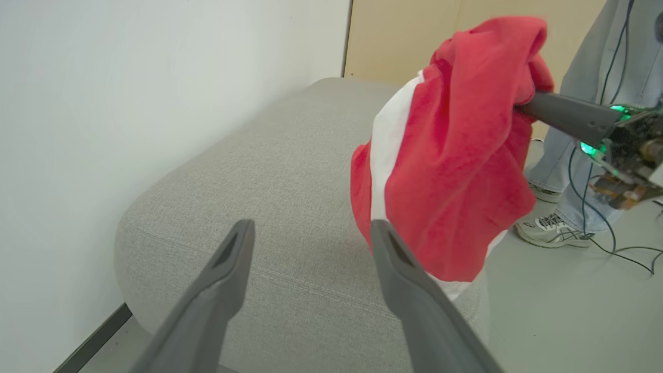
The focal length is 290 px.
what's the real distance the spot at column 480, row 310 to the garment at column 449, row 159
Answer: roughly 28.0 cm
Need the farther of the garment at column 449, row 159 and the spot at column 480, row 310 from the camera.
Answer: the spot at column 480, row 310
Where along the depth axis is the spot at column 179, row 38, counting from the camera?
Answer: roughly 54.8 cm
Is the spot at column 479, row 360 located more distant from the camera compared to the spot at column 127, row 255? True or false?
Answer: false
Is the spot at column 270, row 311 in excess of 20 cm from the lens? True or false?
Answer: true
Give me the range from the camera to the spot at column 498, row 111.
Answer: roughly 16.1 cm
